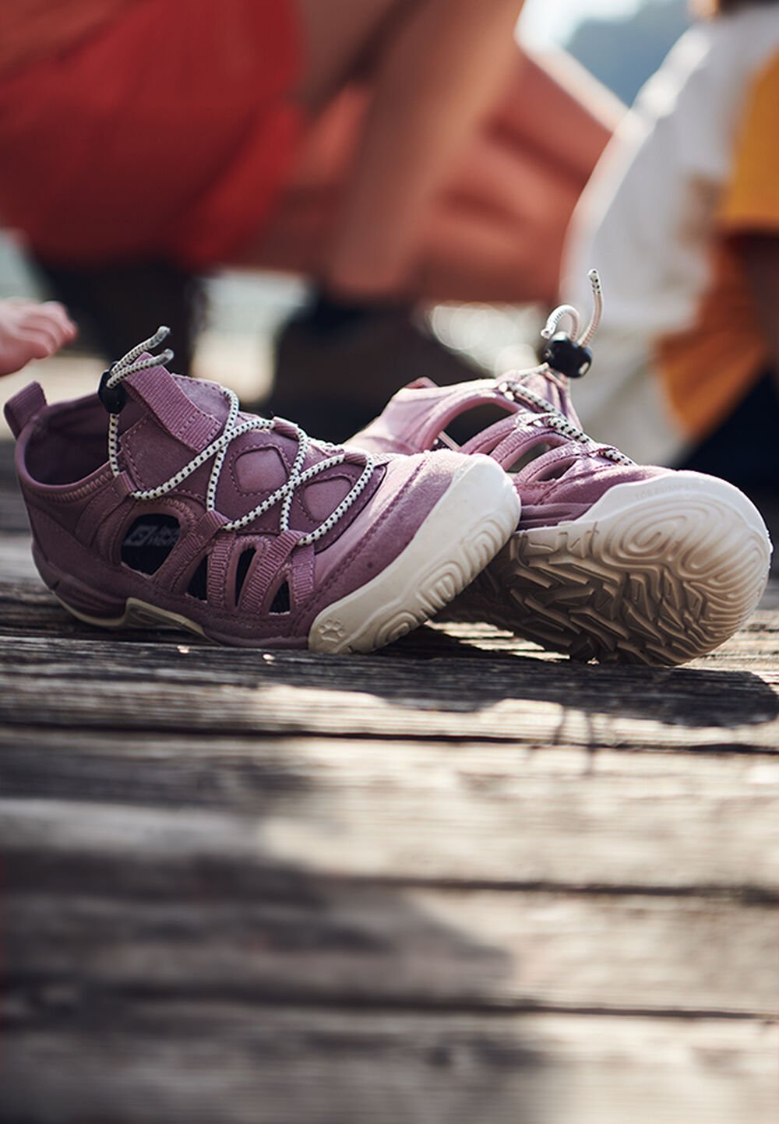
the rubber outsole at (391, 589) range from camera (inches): 25.0
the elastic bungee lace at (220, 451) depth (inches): 25.8
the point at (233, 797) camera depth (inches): 20.6
